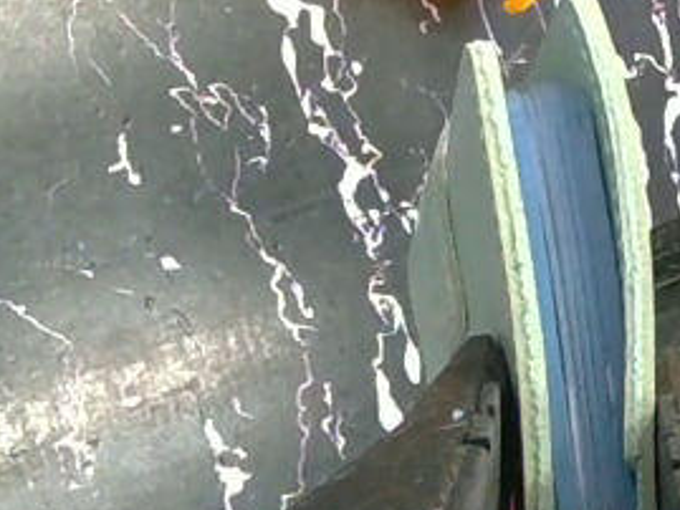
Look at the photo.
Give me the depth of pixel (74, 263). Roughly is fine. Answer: roughly 0.35 meters
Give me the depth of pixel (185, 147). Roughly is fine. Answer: roughly 0.37 meters
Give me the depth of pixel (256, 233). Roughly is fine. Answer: roughly 0.38 meters
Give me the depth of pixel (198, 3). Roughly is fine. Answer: roughly 0.37 meters
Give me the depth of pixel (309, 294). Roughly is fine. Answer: roughly 0.39 meters
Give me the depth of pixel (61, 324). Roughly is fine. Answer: roughly 0.35 meters
